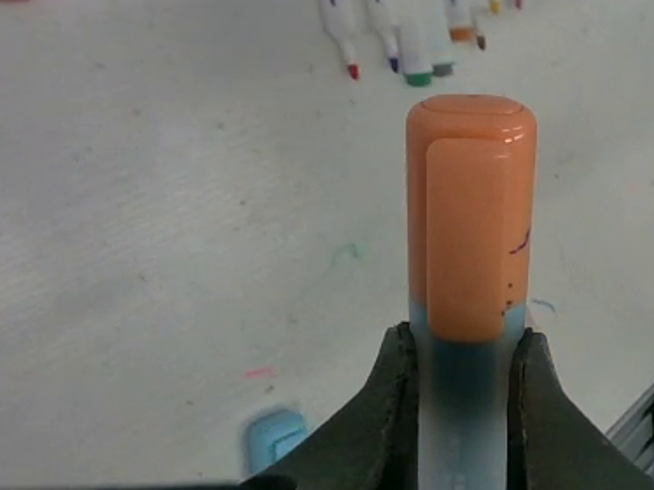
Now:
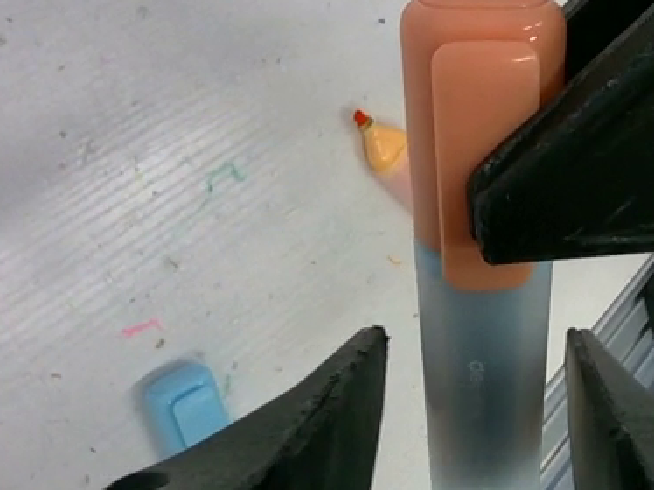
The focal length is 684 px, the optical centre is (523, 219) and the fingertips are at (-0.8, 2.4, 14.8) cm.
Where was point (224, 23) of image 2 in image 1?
[373, 131]
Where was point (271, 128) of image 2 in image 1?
[388, 219]
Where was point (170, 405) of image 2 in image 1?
[272, 445]
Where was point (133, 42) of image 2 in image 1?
[306, 138]
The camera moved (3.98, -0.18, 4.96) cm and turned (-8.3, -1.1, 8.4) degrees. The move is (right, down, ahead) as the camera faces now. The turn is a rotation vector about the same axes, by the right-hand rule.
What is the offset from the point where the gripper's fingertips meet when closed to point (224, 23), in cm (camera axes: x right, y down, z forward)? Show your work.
In image 1: (373, 131)
Lens distortion: small
With the camera's turn undone = (373, 131) rotated by (8.3, 1.1, -8.4) degrees = (364, 51)
Shift in x = 364 - 224 = 140 px
Pixels from centre = 364 - 523 = -159 px
Depth = (focal length * move right - pixels from centre * move ahead) / shift = (684 * 3.98 - (-159) * 4.96) / 140 = (2722.32 - (-788.64)) / 140 = 3510.96 / 140 = 25.1 cm
Right of the camera = (x - centre x) * depth / focal length = (224 - 523) * 25.1 / 684 = -11.0 cm
Down from the camera = (y - centre y) * depth / focal length = (23 - 219) * 25.1 / 684 = -7.2 cm
From the fingertips = (right, down, depth) - fingertips = (-11.0, -7.2, 25.1) - (-0.8, 2.4, 14.8) = (-10.2, -9.6, 10.3) cm
Between the fingers? no
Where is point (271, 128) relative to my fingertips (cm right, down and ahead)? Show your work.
In image 1: (388, 219)
Lens distortion: small
With the camera's turn undone = (388, 219) rotated by (8.3, 1.1, -8.4) degrees = (395, 139)
Shift in x = 395 - 271 = 124 px
Pixels from centre = 395 - 523 = -128 px
Depth = (focal length * move right - pixels from centre * move ahead) / shift = (684 * 3.98 - (-128) * 4.96) / 124 = (2722.32 - (-634.88)) / 124 = 3357.2 / 124 = 27.1 cm
Right of the camera = (x - centre x) * depth / focal length = (271 - 523) * 27.1 / 684 = -10.0 cm
Down from the camera = (y - centre y) * depth / focal length = (128 - 219) * 27.1 / 684 = -3.6 cm
From the fingertips = (right, down, depth) - fingertips = (-10.0, -3.6, 27.1) - (-0.8, 2.4, 14.8) = (-9.2, -6.0, 12.3) cm
Between the fingers? no
